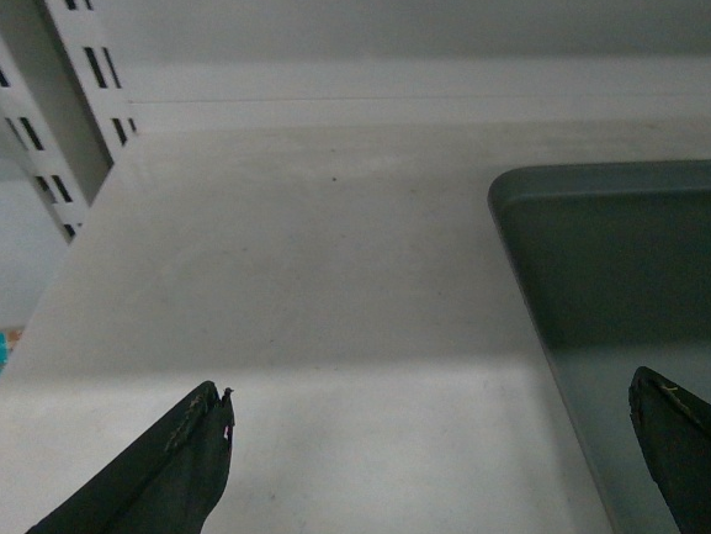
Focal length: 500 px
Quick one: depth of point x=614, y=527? Roughly 16.5 centimeters
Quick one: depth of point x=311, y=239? Roughly 28.7 centimeters
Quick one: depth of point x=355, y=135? Roughly 36.5 centimeters
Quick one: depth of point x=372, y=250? Roughly 27.8 centimeters
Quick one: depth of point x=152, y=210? Roughly 31.1 centimeters
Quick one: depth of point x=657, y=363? Roughly 21.3 centimeters
